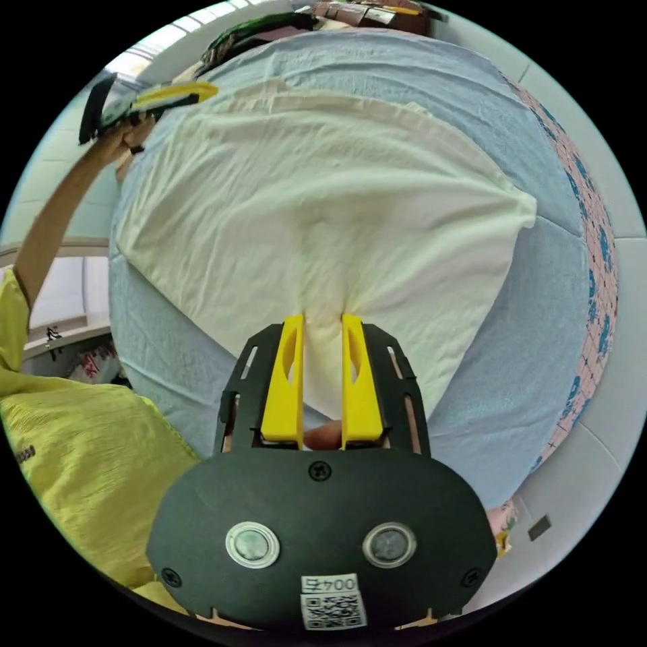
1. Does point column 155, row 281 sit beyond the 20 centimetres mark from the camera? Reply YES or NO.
YES
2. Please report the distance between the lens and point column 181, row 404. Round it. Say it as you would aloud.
Thirty-two centimetres
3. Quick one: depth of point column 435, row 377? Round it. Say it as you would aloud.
Nineteen centimetres
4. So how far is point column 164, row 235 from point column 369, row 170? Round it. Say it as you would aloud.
Thirty-six centimetres
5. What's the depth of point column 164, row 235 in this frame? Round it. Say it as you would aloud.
Twenty-five centimetres
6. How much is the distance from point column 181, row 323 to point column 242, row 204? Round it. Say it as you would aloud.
Twenty-two centimetres
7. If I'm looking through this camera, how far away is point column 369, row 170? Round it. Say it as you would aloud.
Seventeen centimetres
